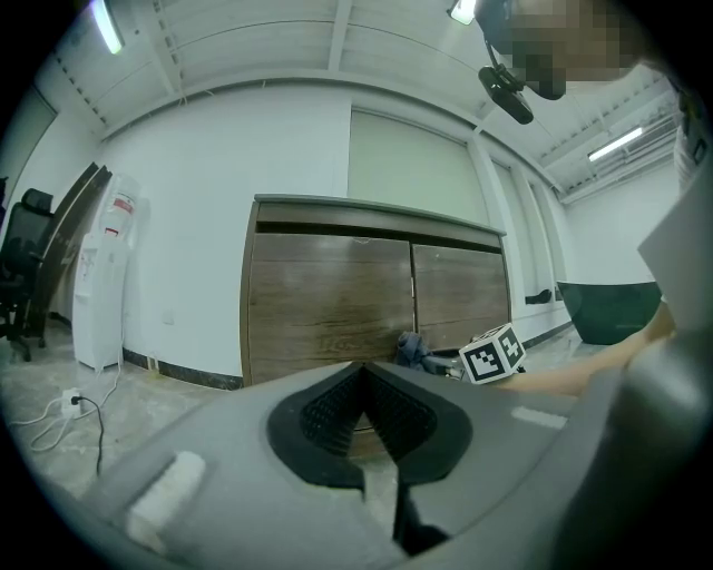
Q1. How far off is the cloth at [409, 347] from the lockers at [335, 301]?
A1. 0.178 m

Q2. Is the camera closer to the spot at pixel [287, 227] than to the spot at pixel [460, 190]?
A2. Yes

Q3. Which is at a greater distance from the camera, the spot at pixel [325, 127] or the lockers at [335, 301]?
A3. The spot at pixel [325, 127]

